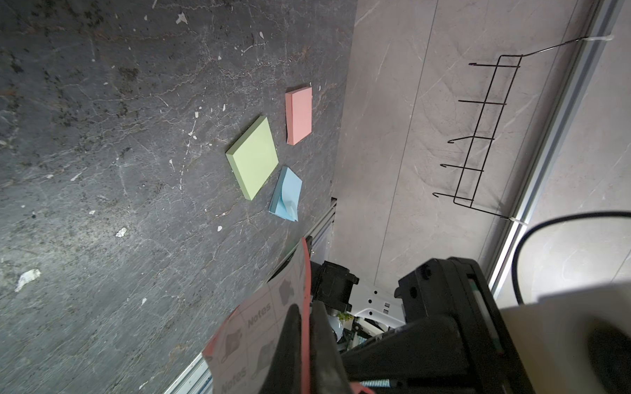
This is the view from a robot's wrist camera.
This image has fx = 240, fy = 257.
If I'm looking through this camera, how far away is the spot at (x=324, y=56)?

44.8 centimetres

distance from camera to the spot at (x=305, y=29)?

36.2 centimetres

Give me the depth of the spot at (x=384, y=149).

69.8 centimetres

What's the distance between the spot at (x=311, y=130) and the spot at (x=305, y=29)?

15.2 centimetres

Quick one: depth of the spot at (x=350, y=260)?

86.1 centimetres

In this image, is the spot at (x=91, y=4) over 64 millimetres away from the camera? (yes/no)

Yes

